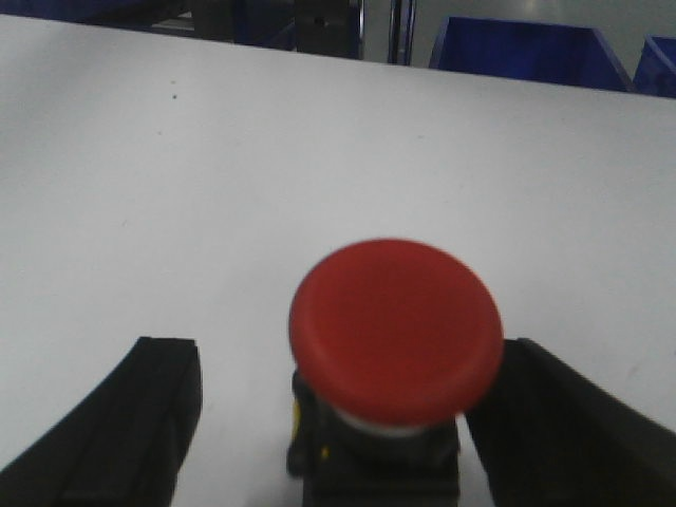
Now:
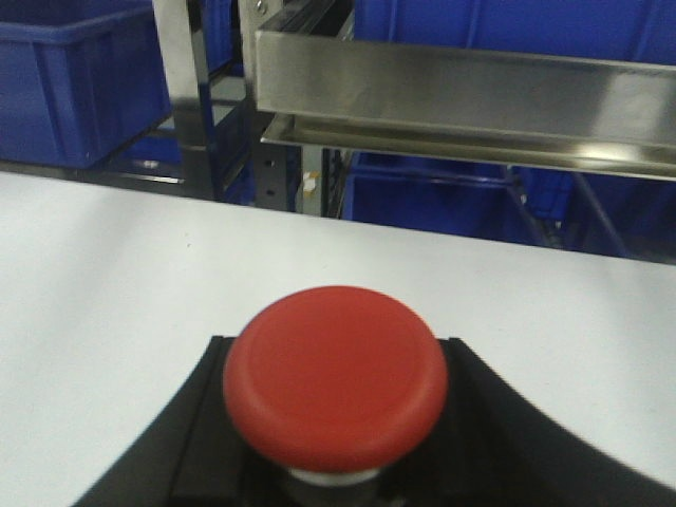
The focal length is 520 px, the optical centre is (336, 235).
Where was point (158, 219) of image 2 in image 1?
[132, 62]
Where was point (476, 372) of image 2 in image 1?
on the gripper
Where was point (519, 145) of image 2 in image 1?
out of view
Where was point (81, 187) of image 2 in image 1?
[23, 22]
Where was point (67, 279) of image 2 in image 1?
out of view
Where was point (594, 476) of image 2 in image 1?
on the gripper
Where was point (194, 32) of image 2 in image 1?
out of view
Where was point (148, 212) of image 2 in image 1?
[117, 54]
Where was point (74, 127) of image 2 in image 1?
out of view
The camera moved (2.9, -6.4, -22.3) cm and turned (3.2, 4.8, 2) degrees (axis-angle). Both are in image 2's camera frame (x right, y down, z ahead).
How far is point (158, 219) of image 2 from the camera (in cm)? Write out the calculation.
In image 1: (132, 62)
Lens distortion: small
With the camera's turn undone = (132, 62) rotated by (-3.2, -4.8, -2) degrees = (78, 96)
Parallax in y = 96 - 219 = -123 px
Pixels from centre = 96 - 235 = -139 px
Depth = (focal length * move down - pixels from centre * move ahead) / parallax = (520 * (-6.4) - (-139) * (-22.3)) / (-123) = (-3328 - 3099.7) / (-123) = -6427.7 / (-123) = 52.3 cm
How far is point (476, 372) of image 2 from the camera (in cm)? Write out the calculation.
In image 1: it moves with the camera, so can't triangulate
Depth by eye ≈ 10.0 cm
